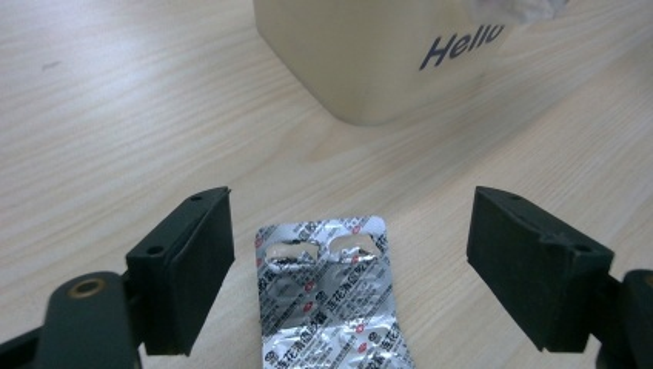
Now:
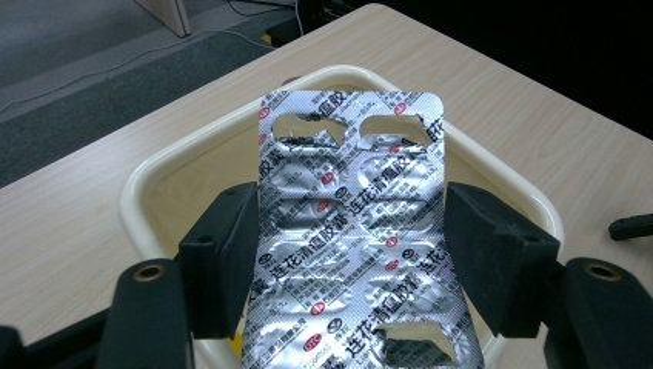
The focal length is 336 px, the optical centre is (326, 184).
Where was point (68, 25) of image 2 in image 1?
out of view
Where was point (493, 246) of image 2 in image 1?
on the gripper
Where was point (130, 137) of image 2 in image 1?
out of view
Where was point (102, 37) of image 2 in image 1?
out of view
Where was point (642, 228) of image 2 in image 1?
out of view
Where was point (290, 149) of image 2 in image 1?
moved
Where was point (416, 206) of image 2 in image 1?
moved
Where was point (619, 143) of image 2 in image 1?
out of view
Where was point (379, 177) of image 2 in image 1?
moved
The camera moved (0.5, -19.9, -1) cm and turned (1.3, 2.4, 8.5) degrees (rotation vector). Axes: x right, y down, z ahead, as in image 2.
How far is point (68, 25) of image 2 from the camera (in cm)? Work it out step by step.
In image 1: out of view, so can't triangulate
Depth ≈ 159.4 cm
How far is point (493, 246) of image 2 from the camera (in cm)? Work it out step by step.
In image 1: it moves with the camera, so can't triangulate
Depth ≈ 7.2 cm
